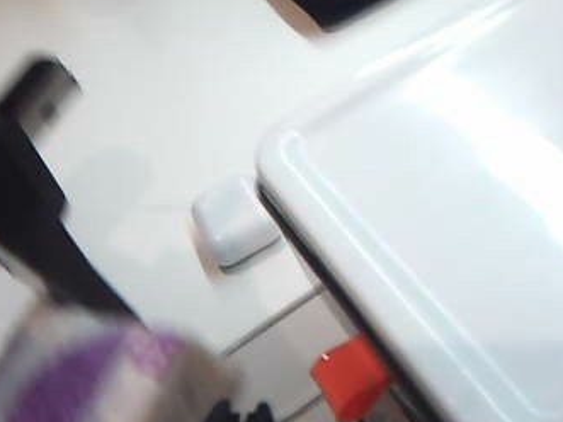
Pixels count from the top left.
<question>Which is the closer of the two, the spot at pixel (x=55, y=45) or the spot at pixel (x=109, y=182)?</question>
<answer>spot at pixel (x=109, y=182)</answer>
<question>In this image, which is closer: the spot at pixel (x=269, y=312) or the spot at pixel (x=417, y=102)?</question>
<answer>spot at pixel (x=417, y=102)</answer>
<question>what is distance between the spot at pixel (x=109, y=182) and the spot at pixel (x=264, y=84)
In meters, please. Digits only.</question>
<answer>0.126</answer>
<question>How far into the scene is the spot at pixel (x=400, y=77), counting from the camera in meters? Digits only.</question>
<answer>0.222</answer>
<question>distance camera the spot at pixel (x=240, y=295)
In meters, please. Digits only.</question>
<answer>0.408</answer>
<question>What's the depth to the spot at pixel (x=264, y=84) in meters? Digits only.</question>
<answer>0.544</answer>
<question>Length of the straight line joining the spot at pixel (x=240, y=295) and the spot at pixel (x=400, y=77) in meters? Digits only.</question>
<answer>0.211</answer>
